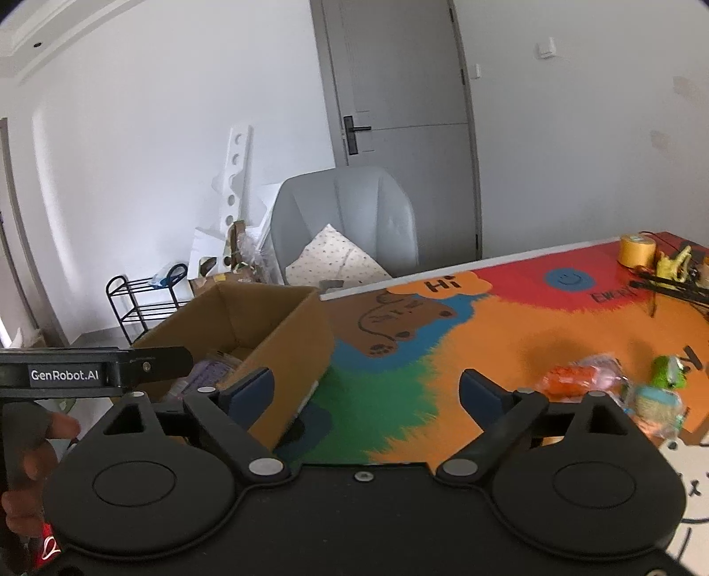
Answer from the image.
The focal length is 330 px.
From where the picture was taken, the orange packet at (571,380) is about 25 centimetres away.
The range from the camera to the colourful mat at (487,328) is 40 centimetres.
The distance from the colourful mat at (487,328) to the orange packet at (571,380) is 16 centimetres.
Between the point at (477,75) and the point at (352,483), the more distant from the lens is the point at (477,75).
